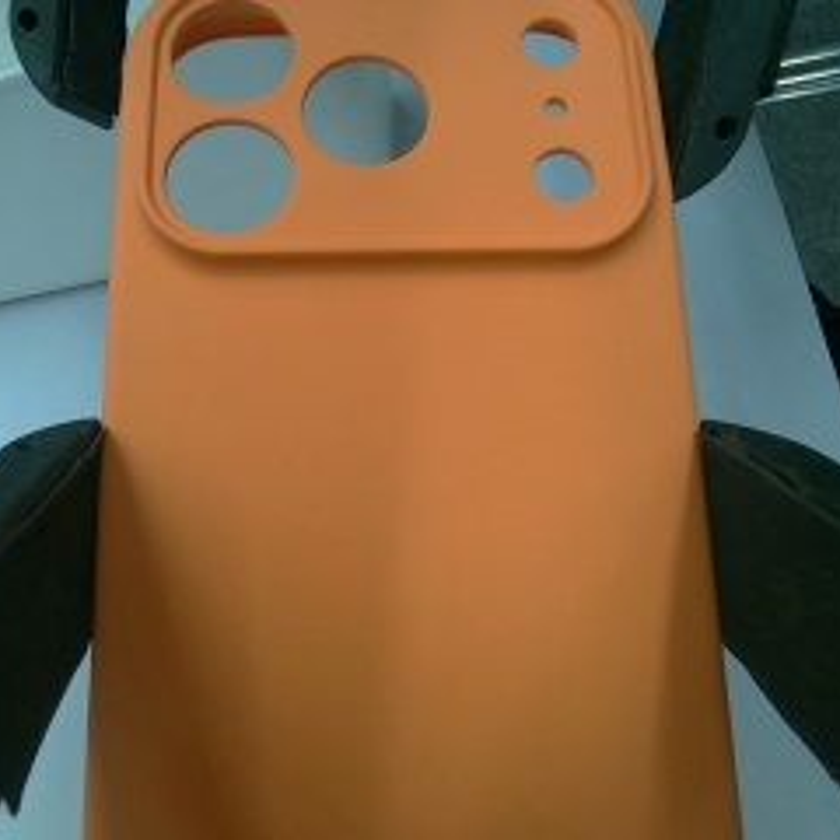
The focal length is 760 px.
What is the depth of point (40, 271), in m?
0.296
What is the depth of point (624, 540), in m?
0.082
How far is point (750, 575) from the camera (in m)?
0.077
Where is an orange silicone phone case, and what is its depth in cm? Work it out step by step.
Location: (411, 645)
Endpoints: (106, 420), (694, 420)
Size in the image = 694 - 106 = 588 px
Actual size ≈ 6.6 cm
Depth = focal length · actual size / size in the image = 760 · 6.6 / 588 = 8.5 cm
